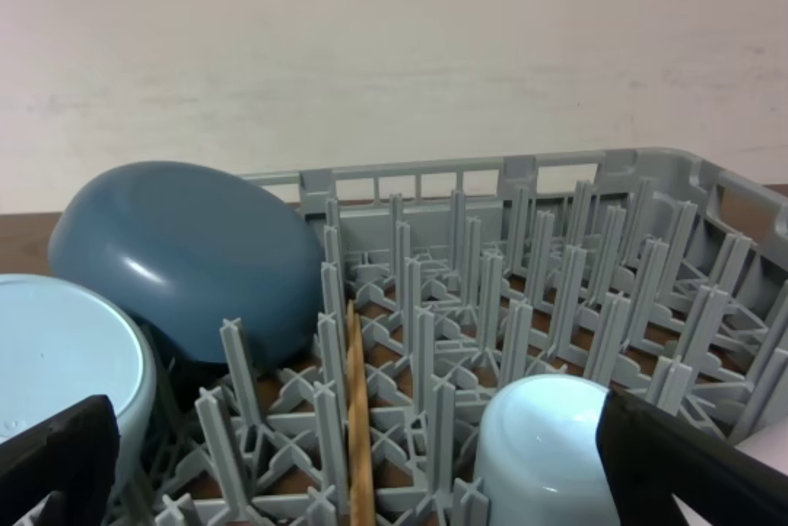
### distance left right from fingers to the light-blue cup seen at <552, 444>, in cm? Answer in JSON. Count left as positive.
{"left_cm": -6.5}

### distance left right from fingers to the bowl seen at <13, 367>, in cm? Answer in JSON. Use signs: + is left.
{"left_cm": 13.6}

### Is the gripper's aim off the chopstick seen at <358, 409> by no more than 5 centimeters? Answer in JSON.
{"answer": false}

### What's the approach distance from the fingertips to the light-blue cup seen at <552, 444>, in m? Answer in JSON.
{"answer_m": 0.047}

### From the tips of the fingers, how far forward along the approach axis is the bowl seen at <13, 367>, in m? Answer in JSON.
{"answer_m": 0.079}

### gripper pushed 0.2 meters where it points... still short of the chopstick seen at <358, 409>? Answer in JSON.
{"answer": false}

